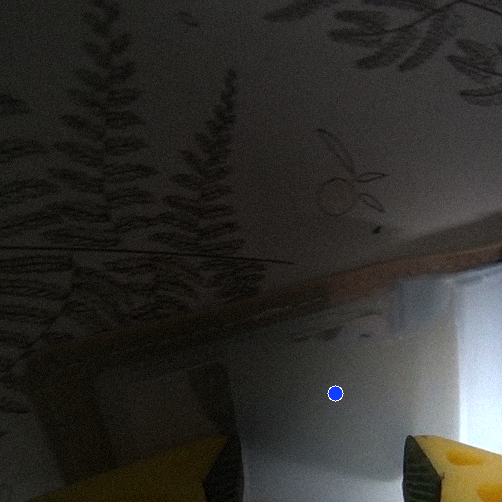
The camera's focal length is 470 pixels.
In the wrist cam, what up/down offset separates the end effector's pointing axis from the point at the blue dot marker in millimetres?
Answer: 8 up
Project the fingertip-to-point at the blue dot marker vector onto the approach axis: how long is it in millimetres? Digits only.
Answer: 9
